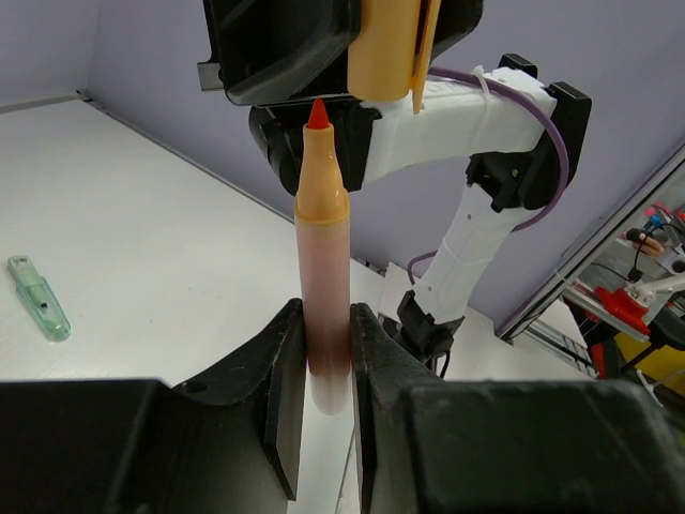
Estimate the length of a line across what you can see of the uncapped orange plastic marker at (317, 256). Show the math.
Real size ≈ 1.4 cm
Edge pixels: (299, 257), (349, 256)
Apparent size = √((349 − 299)² + (257 − 256)²) = 50 px
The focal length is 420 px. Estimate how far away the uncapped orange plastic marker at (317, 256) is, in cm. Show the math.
Depth = focal length × real size / apparent size = 420 × 1.4 / 50 = 11.8 cm
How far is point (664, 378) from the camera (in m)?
2.94
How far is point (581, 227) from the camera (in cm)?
79.6
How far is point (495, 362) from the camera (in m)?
0.82
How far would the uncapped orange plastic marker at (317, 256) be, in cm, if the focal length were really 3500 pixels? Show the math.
Depth = focal length × real size / apparent size = 3500 × 1.4 / 50 = 98.0 cm
